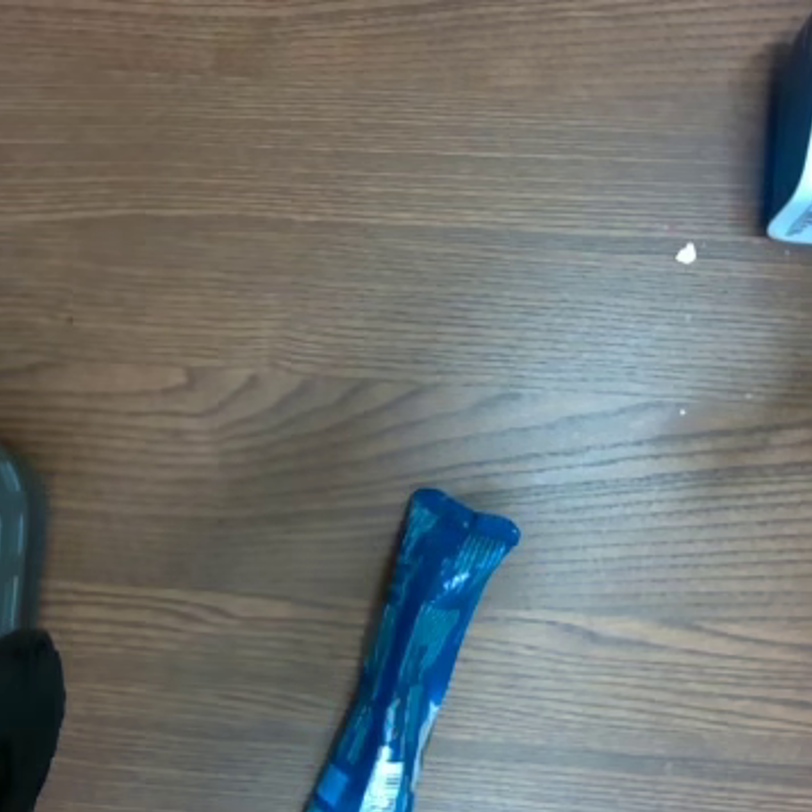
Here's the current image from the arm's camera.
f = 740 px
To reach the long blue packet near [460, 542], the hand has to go right.
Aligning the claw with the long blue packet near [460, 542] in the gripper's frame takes 1.0 centimetres right and 15.2 centimetres down.
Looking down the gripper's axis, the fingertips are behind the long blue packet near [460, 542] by 23.8 centimetres.
